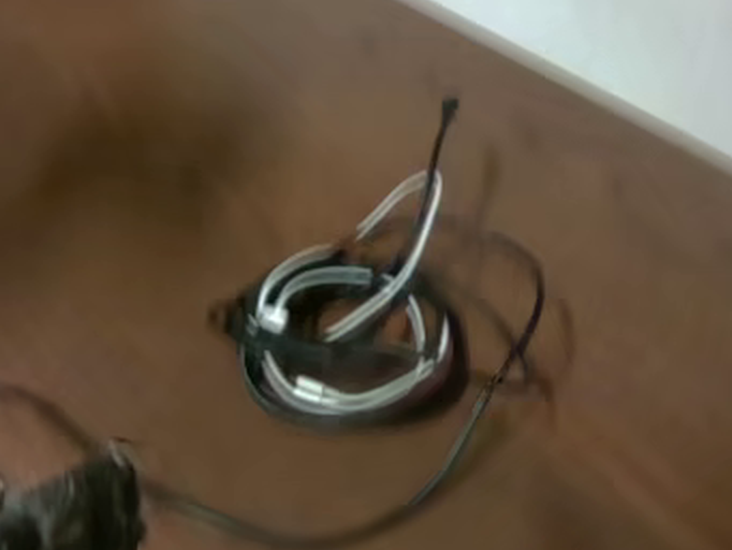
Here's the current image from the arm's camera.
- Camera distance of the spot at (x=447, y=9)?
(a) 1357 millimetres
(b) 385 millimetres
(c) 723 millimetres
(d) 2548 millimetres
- (c) 723 millimetres
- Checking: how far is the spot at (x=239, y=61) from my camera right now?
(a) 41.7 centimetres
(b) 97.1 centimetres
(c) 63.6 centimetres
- (c) 63.6 centimetres
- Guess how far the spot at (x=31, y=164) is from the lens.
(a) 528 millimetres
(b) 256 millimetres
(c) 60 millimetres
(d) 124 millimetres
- (a) 528 millimetres
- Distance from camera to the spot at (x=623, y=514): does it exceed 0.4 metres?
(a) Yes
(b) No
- (b) No
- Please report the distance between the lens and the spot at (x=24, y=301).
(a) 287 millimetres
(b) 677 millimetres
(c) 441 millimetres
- (c) 441 millimetres
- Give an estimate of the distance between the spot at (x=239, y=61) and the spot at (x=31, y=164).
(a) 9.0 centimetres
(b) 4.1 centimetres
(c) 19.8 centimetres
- (c) 19.8 centimetres
